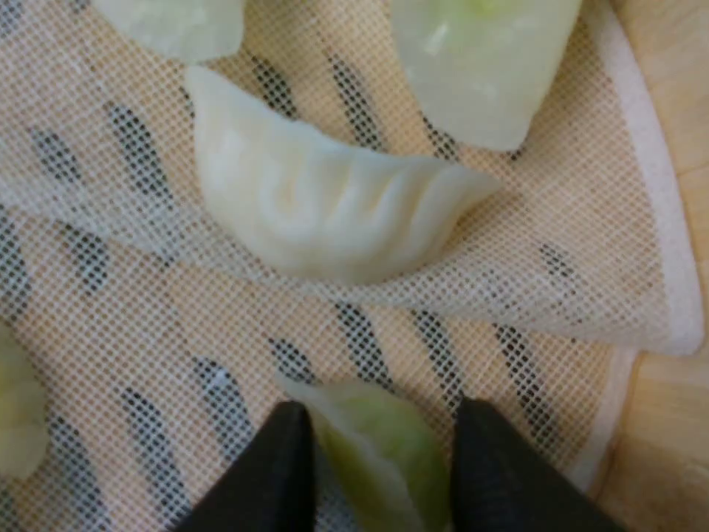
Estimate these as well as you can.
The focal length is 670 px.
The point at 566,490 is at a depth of 8.4 cm.
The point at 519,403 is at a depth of 12.0 cm.
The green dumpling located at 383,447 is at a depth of 10.2 cm.
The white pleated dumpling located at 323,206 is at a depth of 10.7 cm.
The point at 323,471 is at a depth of 11.2 cm.
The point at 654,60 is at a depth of 12.1 cm.
